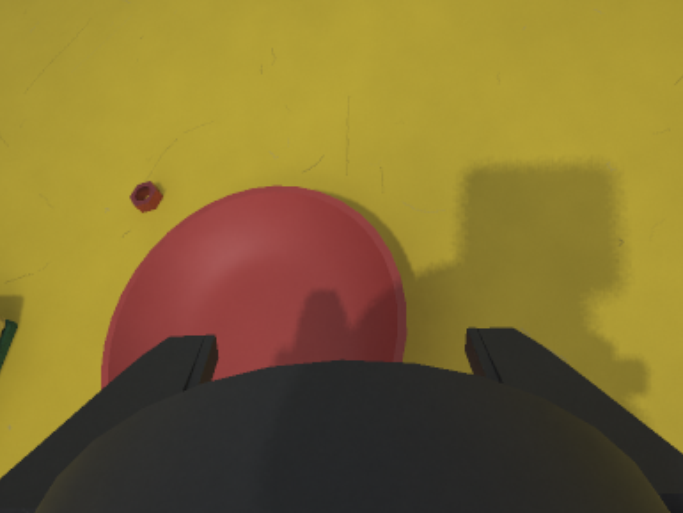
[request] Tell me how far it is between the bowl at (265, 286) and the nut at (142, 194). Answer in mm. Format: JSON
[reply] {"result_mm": 91}
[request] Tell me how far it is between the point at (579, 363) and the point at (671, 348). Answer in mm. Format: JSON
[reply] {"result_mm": 27}
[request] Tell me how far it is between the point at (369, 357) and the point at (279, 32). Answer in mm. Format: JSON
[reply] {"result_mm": 194}
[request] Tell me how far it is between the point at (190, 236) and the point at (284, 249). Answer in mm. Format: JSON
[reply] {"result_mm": 40}
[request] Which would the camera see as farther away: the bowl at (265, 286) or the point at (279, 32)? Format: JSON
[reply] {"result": "point at (279, 32)"}
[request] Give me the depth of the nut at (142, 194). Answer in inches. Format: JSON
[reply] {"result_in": 10.1}
